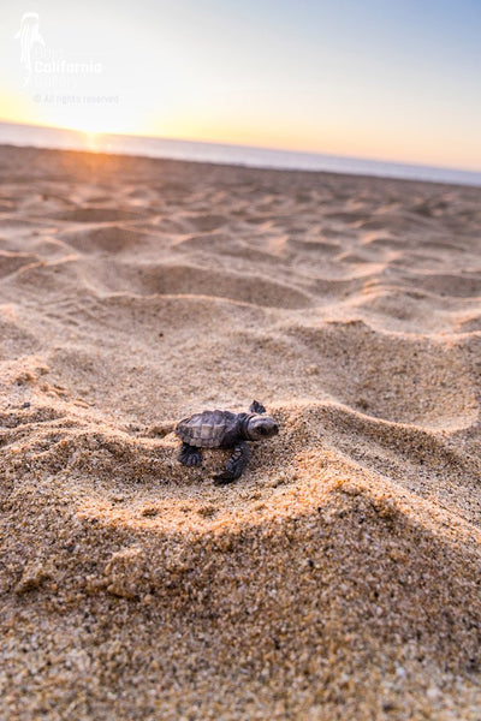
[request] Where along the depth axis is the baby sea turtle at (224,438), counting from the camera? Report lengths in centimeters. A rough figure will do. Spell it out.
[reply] Thirty-seven centimetres.
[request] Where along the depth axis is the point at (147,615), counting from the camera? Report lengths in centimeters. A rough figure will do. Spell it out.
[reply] Twenty-eight centimetres.
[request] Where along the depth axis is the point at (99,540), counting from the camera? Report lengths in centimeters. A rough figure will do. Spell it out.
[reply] Thirty-one centimetres.
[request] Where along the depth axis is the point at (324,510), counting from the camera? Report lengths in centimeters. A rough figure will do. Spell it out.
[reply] Thirty-one centimetres.
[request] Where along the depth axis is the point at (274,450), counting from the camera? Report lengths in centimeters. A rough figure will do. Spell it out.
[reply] Thirty-eight centimetres.
